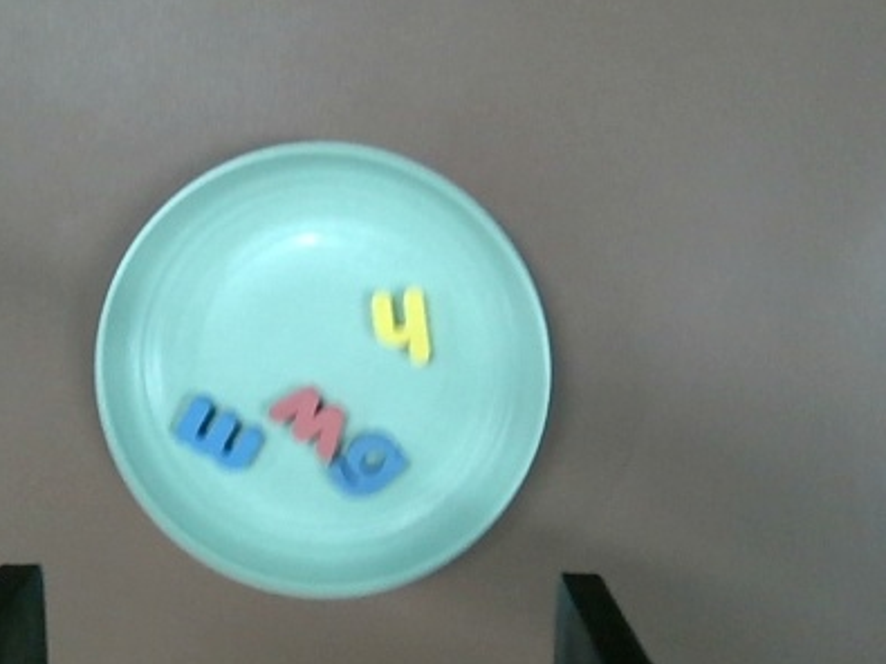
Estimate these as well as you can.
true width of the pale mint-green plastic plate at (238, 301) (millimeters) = 198
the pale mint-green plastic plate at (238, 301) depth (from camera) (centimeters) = 40
